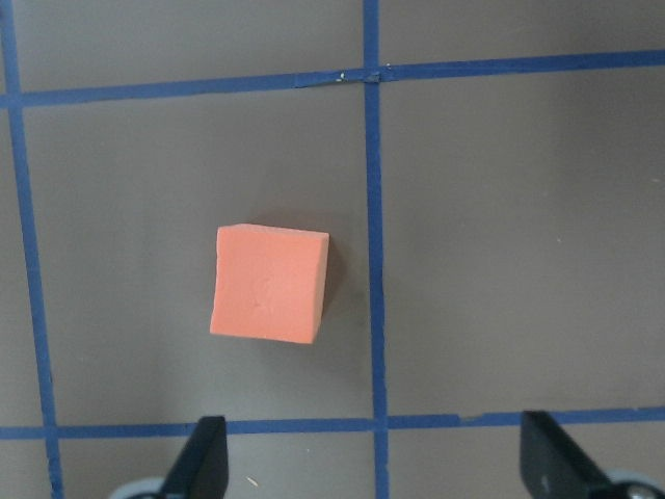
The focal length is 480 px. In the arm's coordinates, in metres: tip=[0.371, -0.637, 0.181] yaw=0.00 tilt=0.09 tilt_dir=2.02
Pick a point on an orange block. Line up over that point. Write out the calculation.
Orange block: pixel (271, 267)
Spot straight below the gripper: (364, 328)
Gap right in the picture ≈ -0.051 m
Gap up in the picture ≈ 0.046 m
Picture right, in the arm's axes = (cos(yaw), sin(yaw)) = (cos(0.00), sin(0.00)) = (1.000, 0.000)
Picture up, in the arm's axes = (-sin(yaw), cos(yaw)) = (0.000, 1.000)
Move = gap right × picture right + gap up × picture up = -0.051 × (1.000, 0.000) + 0.046 × (0.000, 1.000) = (-0.051, 0.046) m
Target = tip + move = (0.371, -0.637) + (-0.051, 0.046) = (0.320, -0.591) m
Distance to move = √((-0.051)² + 0.046²) = 0.069 m
Lined up to begin with (within 0.02 m)? 0.069 ≥ 0.02, so no
